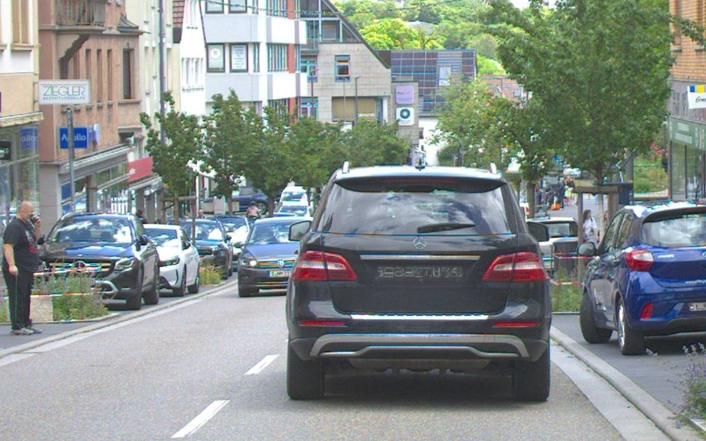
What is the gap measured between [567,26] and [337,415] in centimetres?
2001

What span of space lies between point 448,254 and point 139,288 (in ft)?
78.4

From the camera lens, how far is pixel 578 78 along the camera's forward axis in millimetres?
35778

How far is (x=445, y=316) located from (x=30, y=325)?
14625 millimetres

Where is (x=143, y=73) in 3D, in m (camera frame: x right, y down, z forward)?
(-6.61, -4.62, 75.80)

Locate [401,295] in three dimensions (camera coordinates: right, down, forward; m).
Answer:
(0.33, 0.51, 16.34)

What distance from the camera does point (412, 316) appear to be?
16263 millimetres

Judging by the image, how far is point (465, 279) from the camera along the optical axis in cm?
1636

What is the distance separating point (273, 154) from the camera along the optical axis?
2947 inches

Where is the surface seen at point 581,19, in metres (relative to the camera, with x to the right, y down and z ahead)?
(3.50, -3.06, 36.45)

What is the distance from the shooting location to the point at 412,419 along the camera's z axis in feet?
52.5

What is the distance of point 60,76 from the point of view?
58.6 meters

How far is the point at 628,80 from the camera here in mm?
34342

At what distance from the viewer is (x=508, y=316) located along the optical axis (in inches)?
643

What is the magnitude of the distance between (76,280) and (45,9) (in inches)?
926

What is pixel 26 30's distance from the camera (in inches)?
2151

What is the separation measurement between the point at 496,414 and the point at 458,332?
63 centimetres
